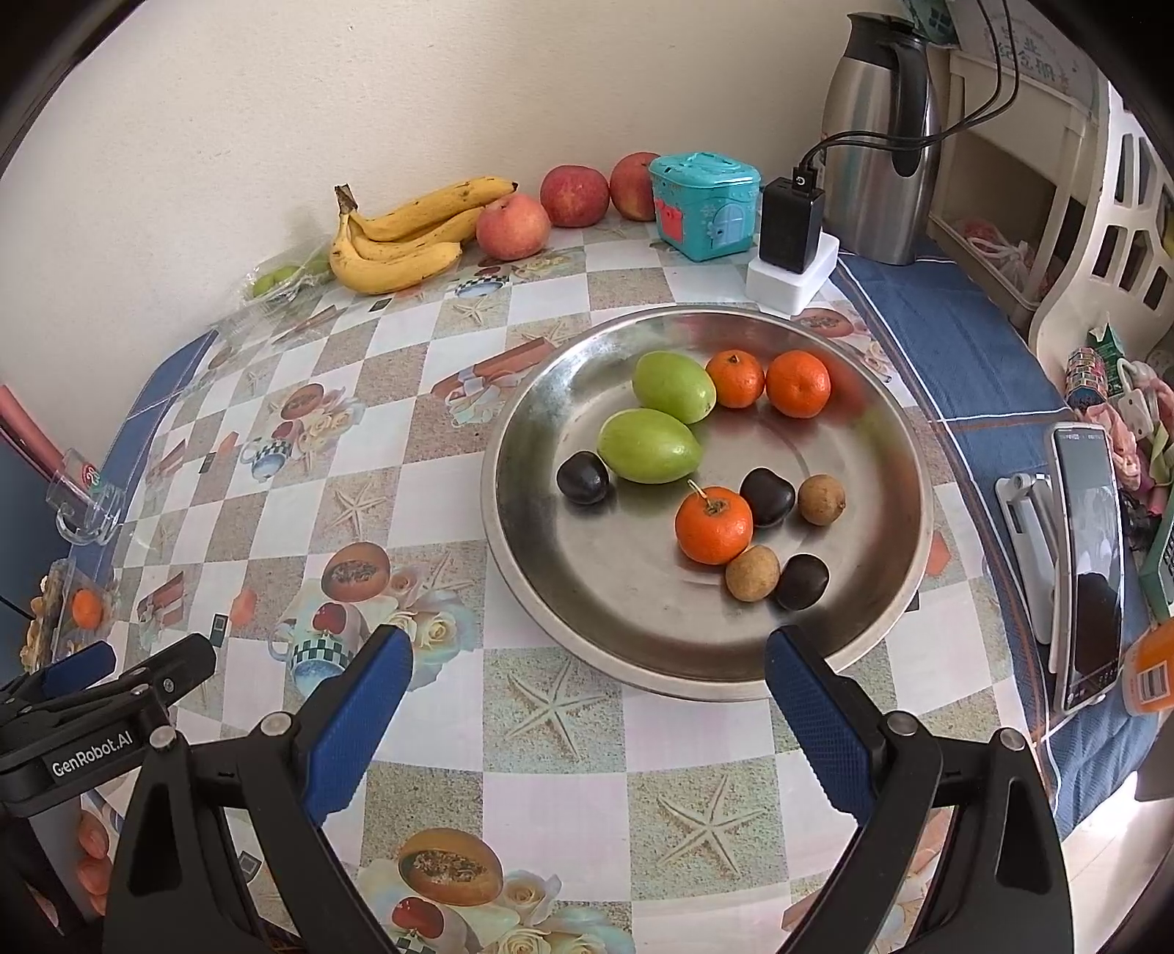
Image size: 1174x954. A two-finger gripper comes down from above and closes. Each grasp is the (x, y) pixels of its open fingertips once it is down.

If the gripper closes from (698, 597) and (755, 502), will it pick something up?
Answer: Yes

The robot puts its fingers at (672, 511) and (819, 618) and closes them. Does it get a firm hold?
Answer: Yes

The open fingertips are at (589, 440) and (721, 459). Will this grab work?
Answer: Yes

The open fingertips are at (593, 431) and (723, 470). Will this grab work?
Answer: Yes

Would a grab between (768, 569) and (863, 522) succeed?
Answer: No

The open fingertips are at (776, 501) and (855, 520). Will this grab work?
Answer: Yes

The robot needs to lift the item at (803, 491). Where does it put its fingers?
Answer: [[779, 485], [852, 531]]

